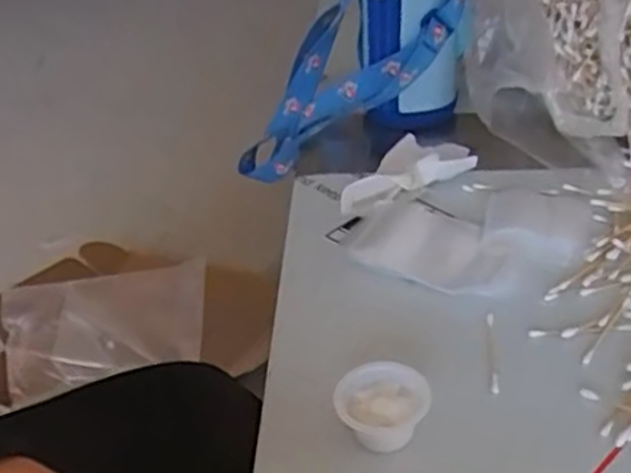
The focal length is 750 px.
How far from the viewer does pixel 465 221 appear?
1.935 feet

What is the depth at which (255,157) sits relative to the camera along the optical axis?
0.770m

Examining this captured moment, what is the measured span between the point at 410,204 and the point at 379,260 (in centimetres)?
7.4

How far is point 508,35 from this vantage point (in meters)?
0.652

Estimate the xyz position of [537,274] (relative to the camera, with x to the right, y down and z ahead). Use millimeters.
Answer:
(163, 28, 530)

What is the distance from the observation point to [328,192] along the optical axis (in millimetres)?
658

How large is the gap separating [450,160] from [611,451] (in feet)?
1.014

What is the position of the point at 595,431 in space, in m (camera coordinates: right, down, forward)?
(0.164, 0.114, 0.415)

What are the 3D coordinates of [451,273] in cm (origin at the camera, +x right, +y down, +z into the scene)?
(9.9, 2.7, 53.3)

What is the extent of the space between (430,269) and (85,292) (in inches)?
26.58

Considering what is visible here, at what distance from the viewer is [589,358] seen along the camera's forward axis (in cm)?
46.6

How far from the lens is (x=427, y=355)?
1.587 ft

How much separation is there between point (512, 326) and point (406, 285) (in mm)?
86

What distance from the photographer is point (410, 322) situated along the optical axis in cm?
51.8

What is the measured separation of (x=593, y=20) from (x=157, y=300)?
0.692 meters

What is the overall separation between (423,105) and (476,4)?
0.339ft

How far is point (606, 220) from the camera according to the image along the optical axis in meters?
0.579

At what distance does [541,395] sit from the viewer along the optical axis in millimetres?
443
